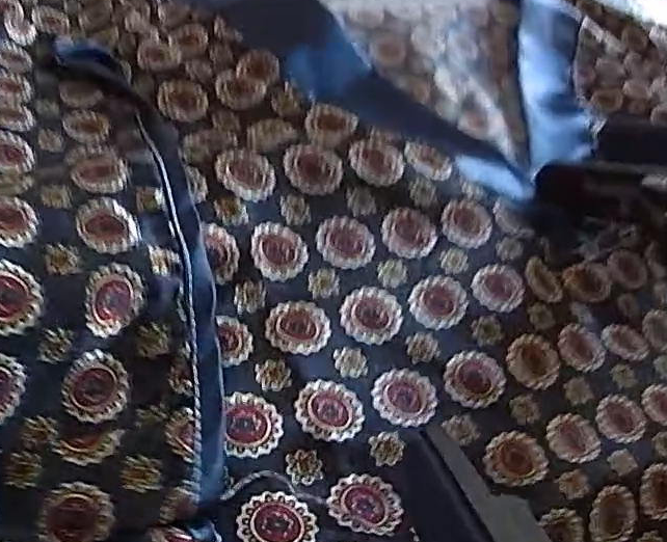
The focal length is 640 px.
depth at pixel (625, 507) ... 141 millimeters
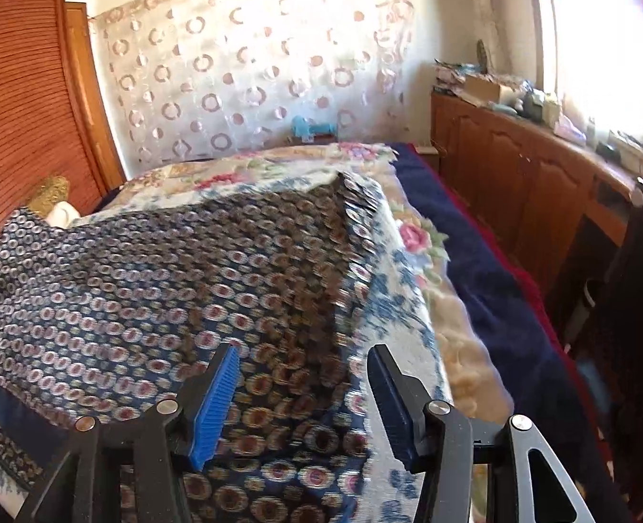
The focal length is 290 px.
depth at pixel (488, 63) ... 1390 millimeters
